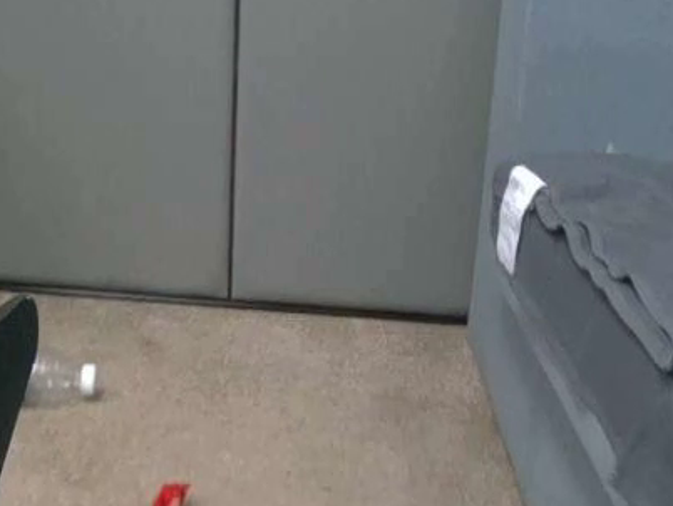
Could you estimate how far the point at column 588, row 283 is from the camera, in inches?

Roughly 29.5 in from the viewpoint.

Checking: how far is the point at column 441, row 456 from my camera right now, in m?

Looks like 1.092 m.

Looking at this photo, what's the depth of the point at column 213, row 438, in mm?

Its depth is about 1065 mm.

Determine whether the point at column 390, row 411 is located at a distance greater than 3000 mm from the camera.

no

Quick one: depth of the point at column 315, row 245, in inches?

It's about 53.7 in away.

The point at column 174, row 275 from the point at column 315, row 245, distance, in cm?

I'd say 24.3 cm.

